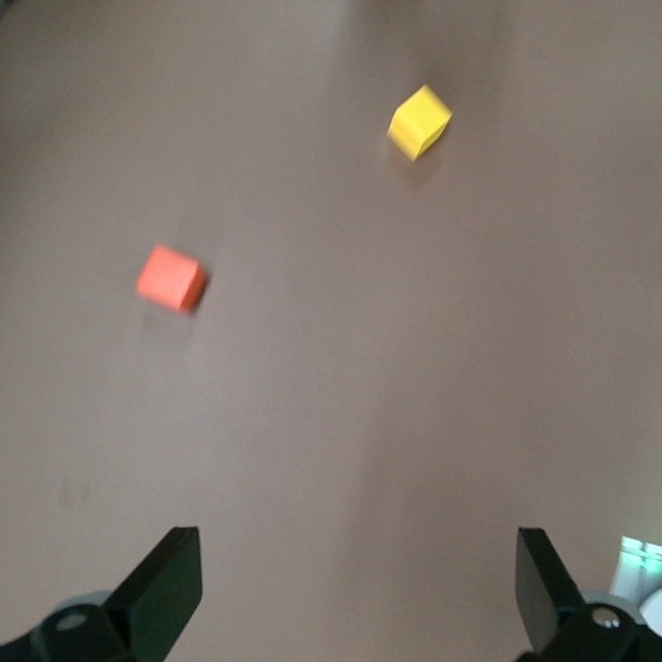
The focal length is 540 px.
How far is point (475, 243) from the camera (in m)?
0.685
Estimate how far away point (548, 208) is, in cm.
71.0
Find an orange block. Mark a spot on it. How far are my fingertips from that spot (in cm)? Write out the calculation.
Where the fingertips would meet: pixel (360, 539), depth ≈ 16.4 cm
Orange block: pixel (171, 282), depth ≈ 56.4 cm
Ahead = object depth - fingertip depth = 56.4 - 16.4 = 40.0 cm
Right of the fingertips ≈ -22.5 cm
Down from the fingertips ≈ -12.0 cm
Straight-line distance = √(ahead² + right² + down²) = √(40.0² + (-22.5)² + (-12.0)²) = 47.4 cm
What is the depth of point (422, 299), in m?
0.663
